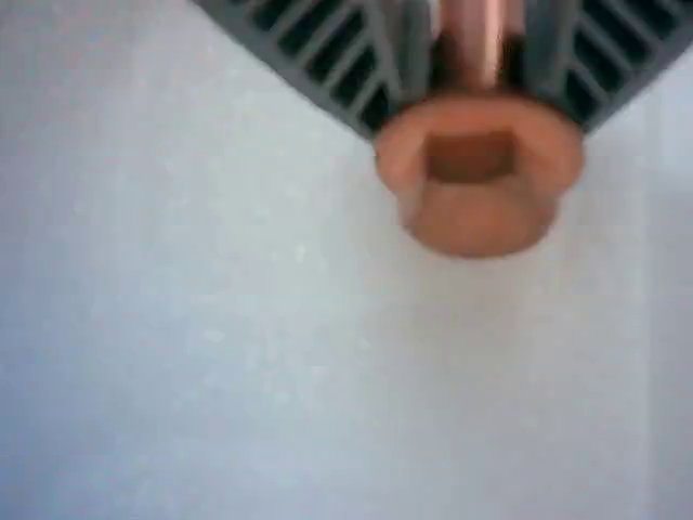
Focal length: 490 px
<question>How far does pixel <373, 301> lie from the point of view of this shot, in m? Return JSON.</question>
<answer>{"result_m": 0.149}</answer>
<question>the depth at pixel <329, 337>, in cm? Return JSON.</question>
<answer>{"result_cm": 15.3}</answer>
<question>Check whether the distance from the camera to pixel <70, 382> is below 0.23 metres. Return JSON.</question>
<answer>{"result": true}</answer>
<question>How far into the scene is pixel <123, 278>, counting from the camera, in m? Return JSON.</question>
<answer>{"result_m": 0.148}</answer>
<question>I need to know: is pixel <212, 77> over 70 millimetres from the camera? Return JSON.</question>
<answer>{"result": true}</answer>
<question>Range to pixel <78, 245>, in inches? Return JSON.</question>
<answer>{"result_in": 5.7}</answer>
